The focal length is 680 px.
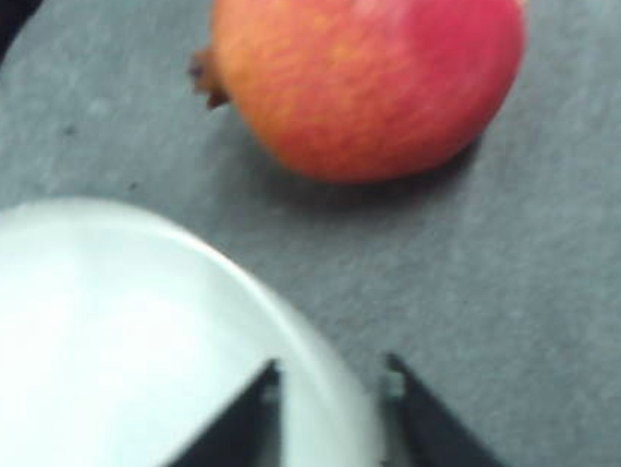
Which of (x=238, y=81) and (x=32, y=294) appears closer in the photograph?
(x=238, y=81)

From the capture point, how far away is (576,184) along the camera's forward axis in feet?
0.60

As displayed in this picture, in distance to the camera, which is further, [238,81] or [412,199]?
[412,199]

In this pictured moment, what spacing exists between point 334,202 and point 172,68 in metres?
0.09

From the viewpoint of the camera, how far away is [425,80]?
0.494ft

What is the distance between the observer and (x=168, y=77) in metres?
0.25

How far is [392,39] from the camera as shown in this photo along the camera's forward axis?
5.79 inches

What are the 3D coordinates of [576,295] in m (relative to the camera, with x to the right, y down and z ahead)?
(0.067, 0.016, 0.170)

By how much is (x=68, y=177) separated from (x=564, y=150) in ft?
0.56

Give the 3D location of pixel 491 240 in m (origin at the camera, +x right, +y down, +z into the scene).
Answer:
(0.049, 0.002, 0.183)

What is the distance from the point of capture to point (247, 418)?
0.10 m

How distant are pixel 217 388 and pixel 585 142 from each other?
120 mm

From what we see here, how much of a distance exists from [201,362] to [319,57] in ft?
0.27

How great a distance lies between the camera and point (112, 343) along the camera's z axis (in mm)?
187

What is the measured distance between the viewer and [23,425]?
195 mm

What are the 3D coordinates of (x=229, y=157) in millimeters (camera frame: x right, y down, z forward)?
(-27, -25, 226)

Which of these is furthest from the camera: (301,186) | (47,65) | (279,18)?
(47,65)

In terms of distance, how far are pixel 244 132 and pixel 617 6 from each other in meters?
0.12

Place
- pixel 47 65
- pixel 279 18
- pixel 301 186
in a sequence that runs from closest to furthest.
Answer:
1. pixel 279 18
2. pixel 301 186
3. pixel 47 65

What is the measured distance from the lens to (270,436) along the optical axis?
0.10 m

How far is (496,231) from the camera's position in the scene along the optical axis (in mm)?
184

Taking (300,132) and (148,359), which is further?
(148,359)

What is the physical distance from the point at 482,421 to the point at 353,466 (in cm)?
3.6
